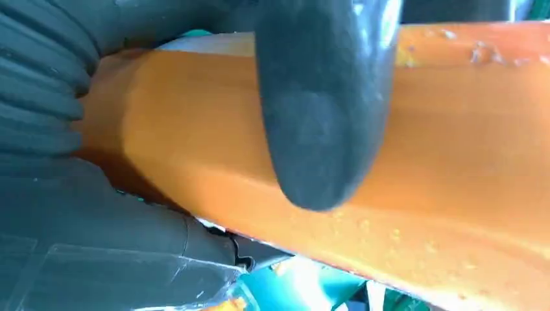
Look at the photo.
Query: How far back from the lens is the spot at pixel [349, 282]? Answer in centimetres. Format: JSON
Result: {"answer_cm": 66.3}
Query: In this image, is the spot at pixel [270, 273] over 100 centimeters away from the camera? Format: JSON
Result: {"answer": false}
Query: What's the distance from my viewpoint to the spot at pixel [264, 275]? Answer in centimetres. Format: JSON
Result: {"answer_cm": 45.0}
Query: Now find how far the spot at pixel [270, 273] is from the spot at pixel [264, 275]. Answer in centimetres. Format: JSON
Result: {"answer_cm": 1.4}
